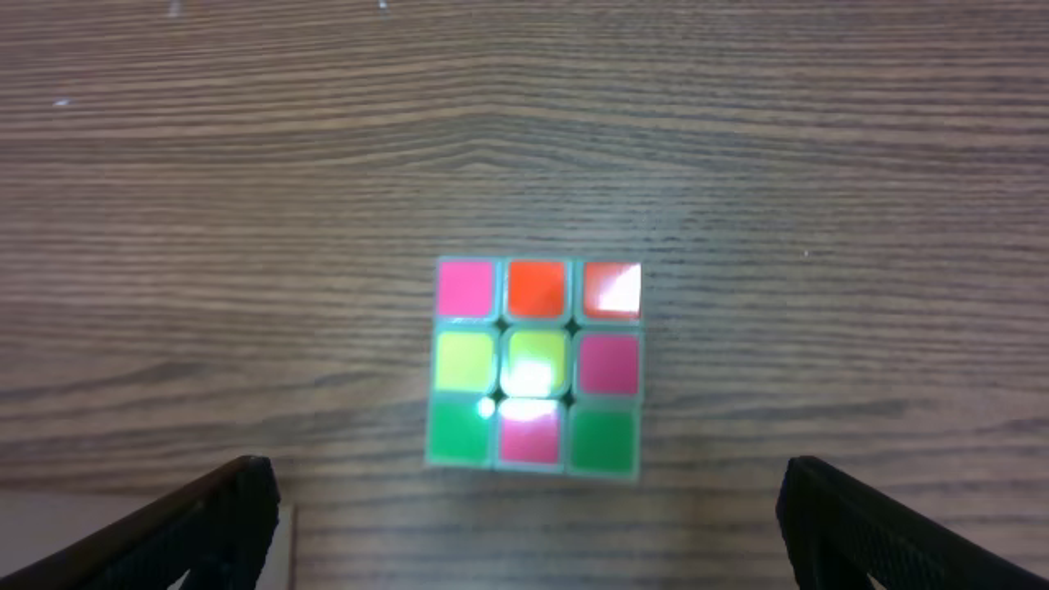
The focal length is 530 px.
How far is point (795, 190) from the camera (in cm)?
18.8
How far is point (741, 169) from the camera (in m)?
0.191
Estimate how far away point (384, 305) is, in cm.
20.3
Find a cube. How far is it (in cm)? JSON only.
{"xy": [536, 351], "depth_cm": 13.7}
